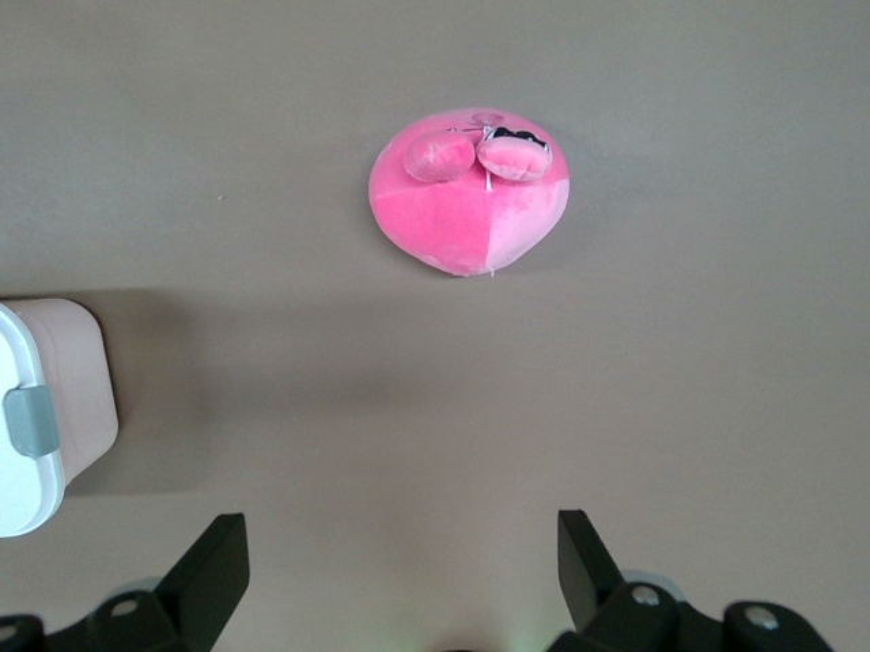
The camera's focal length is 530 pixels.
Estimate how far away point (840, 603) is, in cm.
65.4
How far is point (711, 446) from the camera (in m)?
0.62
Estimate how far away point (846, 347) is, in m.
0.59
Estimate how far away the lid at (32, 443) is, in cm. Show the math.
True size: about 18.5 cm
Opposite edges: (32, 340), (32, 530)
Size in pixels = 530 - 340 = 190 px
Distance from the camera = focal length * true size / size in pixels = 530 * 18.5 / 190 = 51.6 cm
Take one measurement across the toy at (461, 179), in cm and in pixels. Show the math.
True size: about 15.3 cm
Opposite edges: (409, 127), (530, 248)
Size in pixels = sqrt((530 - 409)^2 + (248 - 127)^2) = 171 px
